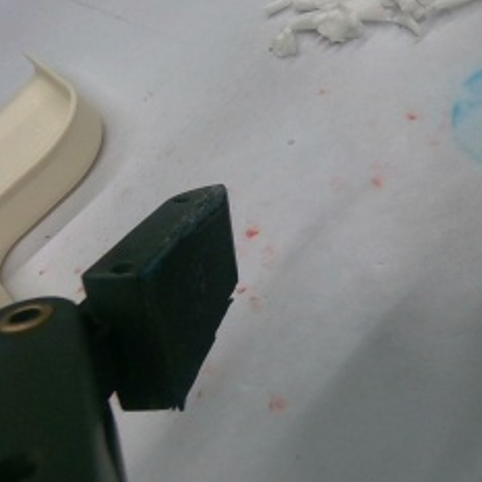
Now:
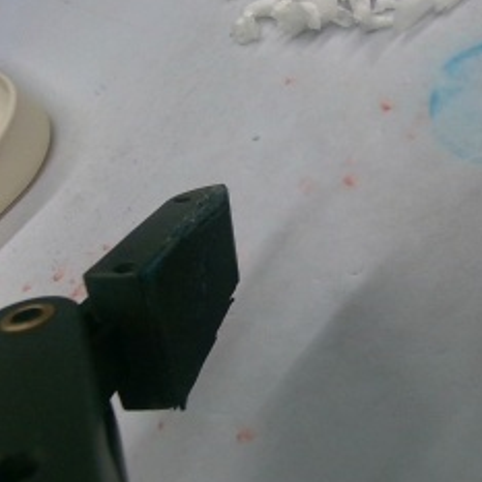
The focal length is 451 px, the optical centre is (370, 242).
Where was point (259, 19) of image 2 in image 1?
[298, 34]
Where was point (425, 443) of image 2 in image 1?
[441, 414]
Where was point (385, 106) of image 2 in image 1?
[411, 116]
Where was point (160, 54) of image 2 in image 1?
[204, 66]
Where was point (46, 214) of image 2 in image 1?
[96, 205]
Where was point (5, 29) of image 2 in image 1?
[62, 41]
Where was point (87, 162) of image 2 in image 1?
[135, 160]
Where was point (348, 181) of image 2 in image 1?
[376, 181]
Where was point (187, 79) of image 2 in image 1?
[228, 88]
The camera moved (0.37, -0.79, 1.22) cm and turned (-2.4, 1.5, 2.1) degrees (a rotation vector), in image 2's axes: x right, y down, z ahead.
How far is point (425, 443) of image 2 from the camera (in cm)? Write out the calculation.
Match in image 1: (441, 414)
Lens distortion: small
With the camera's turn undone = (441, 414) rotated by (2.4, -1.5, -2.1) degrees = (434, 390)
Parallax in y = 390 - 443 = -53 px
Pixels from centre = 390 - 242 = 148 px
Depth = (focal length * move down - pixels from centre * move ahead) / parallax = (451 * (-0.79) - 148 * 1.22) / (-53) = (-356.29 - 180.56) / (-53) = -536.85 / (-53) = 10.1 cm
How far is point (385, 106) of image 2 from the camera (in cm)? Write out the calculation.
Match in image 1: (411, 116)
Lens distortion: small
With the camera's turn undone = (411, 116) rotated by (2.4, -1.5, -2.1) degrees = (395, 94)
Parallax in y = 94 - 106 = -12 px
Pixels from centre = 94 - 242 = -148 px
Depth = (focal length * move down - pixels from centre * move ahead) / parallax = (451 * (-0.79) - (-148) * 1.22) / (-12) = (-356.29 - (-180.56)) / (-12) = -175.73 / (-12) = 14.6 cm
